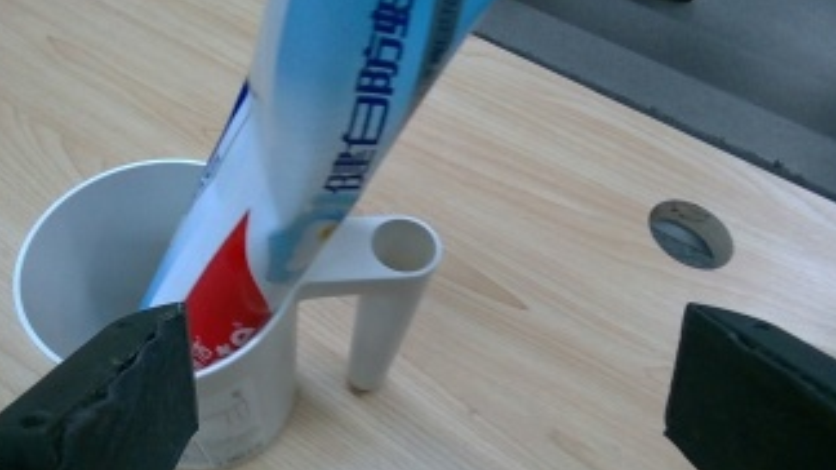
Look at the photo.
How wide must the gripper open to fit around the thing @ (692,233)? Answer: 49 millimeters
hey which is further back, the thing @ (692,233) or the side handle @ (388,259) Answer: the thing @ (692,233)
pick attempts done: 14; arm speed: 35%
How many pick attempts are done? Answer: 14 attempts
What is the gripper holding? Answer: nothing
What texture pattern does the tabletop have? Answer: woodgrain
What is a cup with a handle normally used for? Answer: holding drinks
